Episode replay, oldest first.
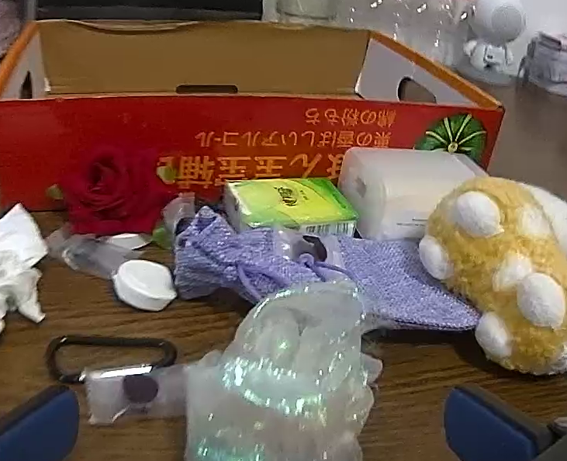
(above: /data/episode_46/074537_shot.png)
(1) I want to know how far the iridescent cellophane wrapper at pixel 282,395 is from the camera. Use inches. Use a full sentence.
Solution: The distance from the camera to the iridescent cellophane wrapper at pixel 282,395 is 6.3 inches.
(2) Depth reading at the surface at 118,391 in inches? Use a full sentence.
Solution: In camera coordinates, the surface at 118,391 has a depth of 8.0 inches.
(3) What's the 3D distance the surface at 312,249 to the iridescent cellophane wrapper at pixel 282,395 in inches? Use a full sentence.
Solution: The distance of the surface at 312,249 from the iridescent cellophane wrapper at pixel 282,395 is about 4.8 inches.
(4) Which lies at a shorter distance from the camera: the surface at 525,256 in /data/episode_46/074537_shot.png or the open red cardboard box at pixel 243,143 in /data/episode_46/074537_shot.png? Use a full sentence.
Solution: Comparing the surface at 525,256 in /data/episode_46/074537_shot.png with the open red cardboard box at pixel 243,143 in /data/episode_46/074537_shot.png, the nearer to the camera is the surface at 525,256 in /data/episode_46/074537_shot.png.
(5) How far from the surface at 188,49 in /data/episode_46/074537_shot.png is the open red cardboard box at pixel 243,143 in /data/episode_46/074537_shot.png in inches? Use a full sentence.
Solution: The vector from the open red cardboard box at pixel 243,143 in /data/episode_46/074537_shot.png to the surface at 188,49 in /data/episode_46/074537_shot.png has a length of 8.9 inches.
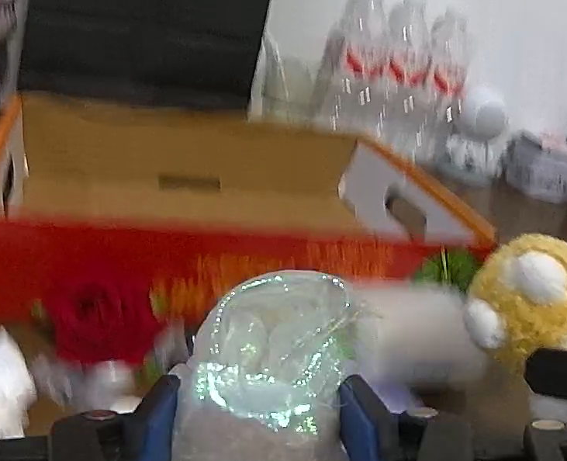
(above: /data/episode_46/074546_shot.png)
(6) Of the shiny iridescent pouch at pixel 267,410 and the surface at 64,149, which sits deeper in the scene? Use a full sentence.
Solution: Between the shiny iridescent pouch at pixel 267,410 and the surface at 64,149, the more distant from the lens is the surface at 64,149.
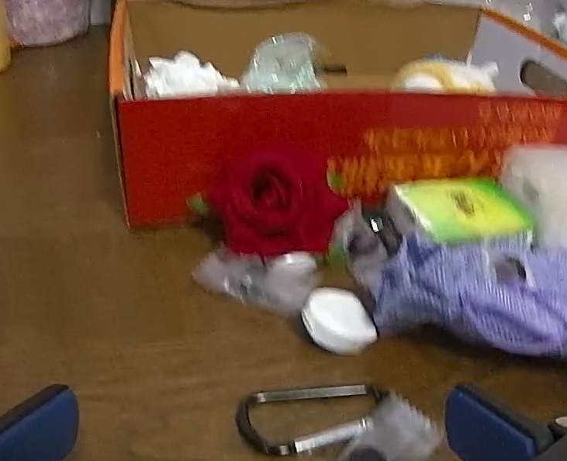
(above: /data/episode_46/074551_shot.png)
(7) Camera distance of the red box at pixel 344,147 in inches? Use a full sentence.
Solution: The red box at pixel 344,147 appears at a camera distance of 11.1 inches.
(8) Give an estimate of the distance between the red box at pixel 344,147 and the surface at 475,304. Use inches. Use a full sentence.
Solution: The red box at pixel 344,147 and the surface at 475,304 are 4.5 inches apart.
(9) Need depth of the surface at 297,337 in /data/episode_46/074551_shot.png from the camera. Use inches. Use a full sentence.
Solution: The range from the camera to the surface at 297,337 in /data/episode_46/074551_shot.png is 9.1 inches.
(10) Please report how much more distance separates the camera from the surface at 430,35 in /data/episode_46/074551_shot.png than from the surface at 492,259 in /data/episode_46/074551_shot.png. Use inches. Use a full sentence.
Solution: The distance from the camera to the surface at 430,35 in /data/episode_46/074551_shot.png exceeds that to the surface at 492,259 in /data/episode_46/074551_shot.png by 10.4 inches.
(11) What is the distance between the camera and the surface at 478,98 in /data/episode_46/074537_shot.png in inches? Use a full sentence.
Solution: The surface at 478,98 in /data/episode_46/074537_shot.png lies at roughly 15.9 inches from the camera.
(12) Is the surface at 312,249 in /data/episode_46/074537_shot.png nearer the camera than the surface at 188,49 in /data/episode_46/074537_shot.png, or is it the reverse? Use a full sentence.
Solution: When the surface at 312,249 in /data/episode_46/074537_shot.png and the surface at 188,49 in /data/episode_46/074537_shot.png are compared by distance to the camera, the closer is the surface at 312,249 in /data/episode_46/074537_shot.png.
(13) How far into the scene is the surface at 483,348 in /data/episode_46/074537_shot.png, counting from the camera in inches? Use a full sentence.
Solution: The distance from the camera to the surface at 483,348 in /data/episode_46/074537_shot.png comes out to 10.5 inches.
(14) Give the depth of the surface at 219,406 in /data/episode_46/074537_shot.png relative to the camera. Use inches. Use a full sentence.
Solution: The distance between the lens and the surface at 219,406 in /data/episode_46/074537_shot.png is 6.4 inches.
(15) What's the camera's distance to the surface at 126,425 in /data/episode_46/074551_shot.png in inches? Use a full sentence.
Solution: The surface at 126,425 in /data/episode_46/074551_shot.png appears at a camera distance of 7.4 inches.
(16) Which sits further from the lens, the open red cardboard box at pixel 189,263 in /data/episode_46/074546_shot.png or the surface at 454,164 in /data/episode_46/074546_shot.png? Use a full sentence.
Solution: Of the surface at 454,164 in /data/episode_46/074546_shot.png and the open red cardboard box at pixel 189,263 in /data/episode_46/074546_shot.png, the camera is farther from the surface at 454,164 in /data/episode_46/074546_shot.png.
